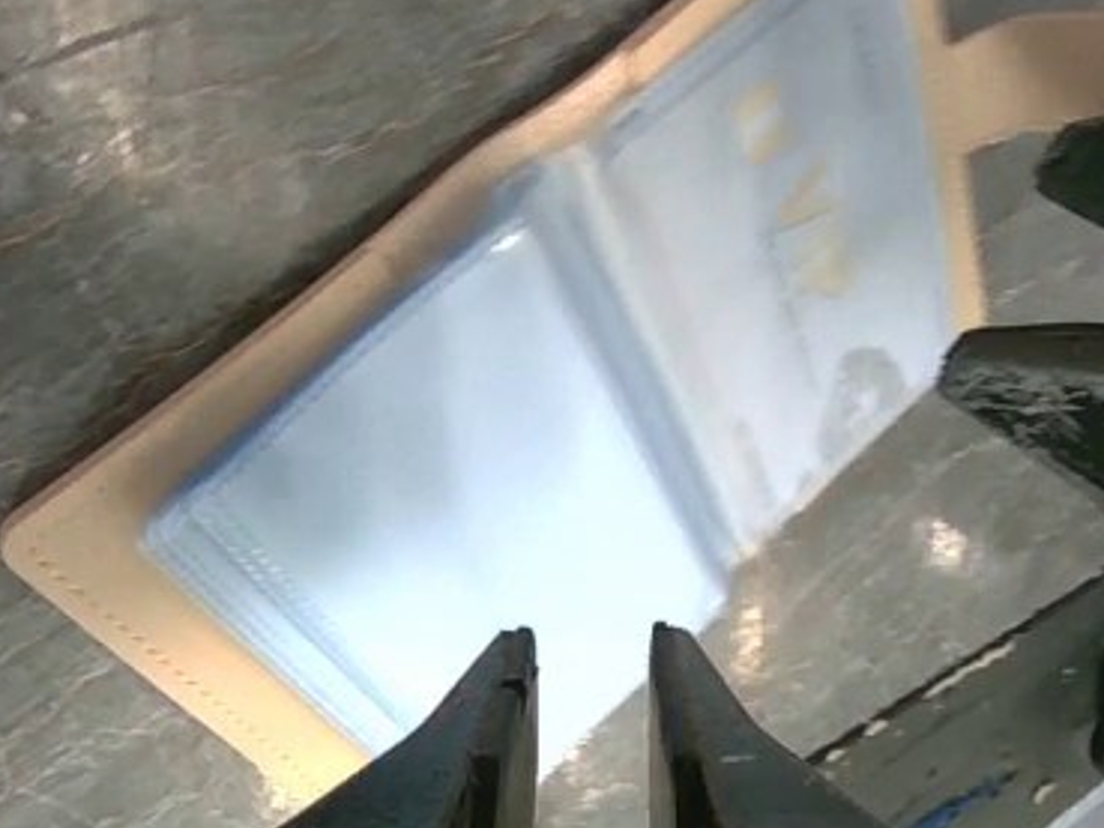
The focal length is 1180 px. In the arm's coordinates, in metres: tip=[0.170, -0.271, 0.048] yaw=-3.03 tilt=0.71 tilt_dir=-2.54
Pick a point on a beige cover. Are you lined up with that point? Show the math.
Beige cover: at (1036, 73)
Going straight down, the gripper lands at: (450, 539)
Offset right in the picture ≈ 0.124 m
Offset up in the picture ≈ 0.050 m
Picture right, in the arm's axes = (cos(yaw), sin(yaw)) = (cos(-3.03), sin(-3.03)) = (-0.994, -0.111)
Picture up, in the arm's axes = (-sin(yaw), cos(yaw)) = (0.111, -0.994)
Move = offset right × picture right + offset up × picture up = 0.124 × (-0.994, -0.111) + 0.050 × (0.111, -0.994) = (-0.118, -0.063) m
Target = tip + move = (0.170, -0.271) + (-0.118, -0.063) = (0.052, -0.334) m
Length of the move = √((-0.118)² + (-0.063)²) = 0.134 m
Lined up (within 0.02 m)? 0.134 ≥ 0.02, so no
